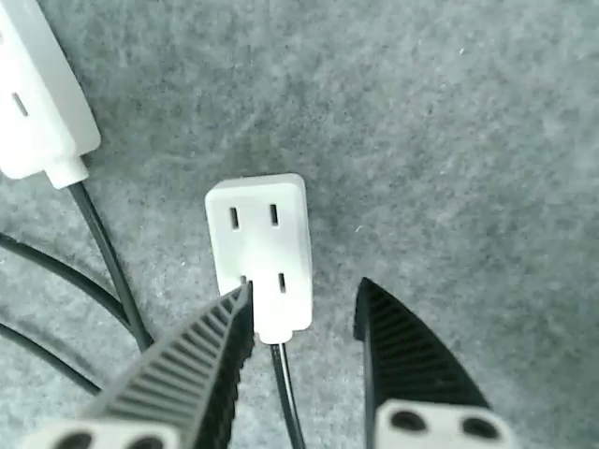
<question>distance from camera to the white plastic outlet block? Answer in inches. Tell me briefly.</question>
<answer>Around 5.6 inches.</answer>
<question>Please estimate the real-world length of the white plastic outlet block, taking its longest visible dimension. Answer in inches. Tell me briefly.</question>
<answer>About 2.5 inches.</answer>
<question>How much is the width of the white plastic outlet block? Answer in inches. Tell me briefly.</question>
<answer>That'd be about 1.3 inches.</answer>
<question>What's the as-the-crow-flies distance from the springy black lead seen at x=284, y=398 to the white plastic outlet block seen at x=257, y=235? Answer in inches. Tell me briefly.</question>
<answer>Straight line: 3.1 inches.</answer>
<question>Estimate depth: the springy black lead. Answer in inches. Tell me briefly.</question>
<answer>The depth is 7.1 inches.</answer>
